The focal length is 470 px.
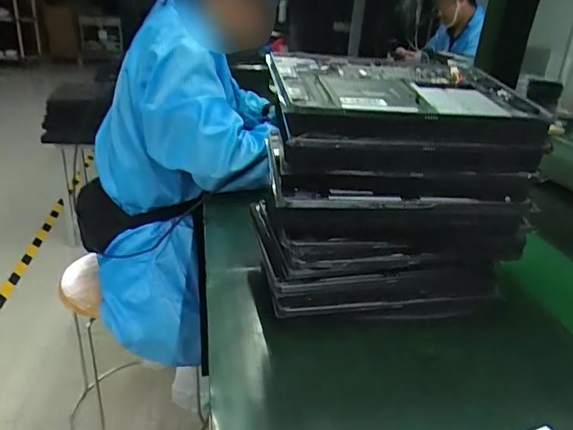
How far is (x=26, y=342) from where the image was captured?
1518 millimetres

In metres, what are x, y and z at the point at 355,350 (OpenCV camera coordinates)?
(0.076, 0.148, 0.508)

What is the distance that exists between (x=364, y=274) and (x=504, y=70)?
1.097 ft

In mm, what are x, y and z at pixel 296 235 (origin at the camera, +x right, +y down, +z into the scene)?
(10, 20, 473)

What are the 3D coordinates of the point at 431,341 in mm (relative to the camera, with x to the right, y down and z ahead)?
(158, 137, 508)

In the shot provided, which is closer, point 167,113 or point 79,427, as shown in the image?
point 167,113

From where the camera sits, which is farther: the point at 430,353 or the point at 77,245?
the point at 77,245

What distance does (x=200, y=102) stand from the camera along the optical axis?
759mm

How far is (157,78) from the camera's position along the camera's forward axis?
2.585 ft

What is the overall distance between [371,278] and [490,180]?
0.508ft

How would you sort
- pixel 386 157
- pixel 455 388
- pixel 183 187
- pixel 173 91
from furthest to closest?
pixel 183 187 → pixel 173 91 → pixel 455 388 → pixel 386 157

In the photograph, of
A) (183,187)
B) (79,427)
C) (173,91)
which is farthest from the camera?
(79,427)

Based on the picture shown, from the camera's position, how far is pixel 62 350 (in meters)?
1.432

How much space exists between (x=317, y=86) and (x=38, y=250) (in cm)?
183.5

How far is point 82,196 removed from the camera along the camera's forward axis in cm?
91.9

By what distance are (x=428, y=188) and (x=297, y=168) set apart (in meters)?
0.132

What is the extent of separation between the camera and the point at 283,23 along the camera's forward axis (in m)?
2.071

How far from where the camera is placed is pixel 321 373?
1.665 ft

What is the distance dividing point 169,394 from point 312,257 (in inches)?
41.48

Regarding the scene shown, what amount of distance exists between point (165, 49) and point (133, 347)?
0.566 metres

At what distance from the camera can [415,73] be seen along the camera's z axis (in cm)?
54.1

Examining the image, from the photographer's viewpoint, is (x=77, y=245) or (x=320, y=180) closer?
(x=320, y=180)

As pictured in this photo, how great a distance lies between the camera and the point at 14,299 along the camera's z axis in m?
1.654
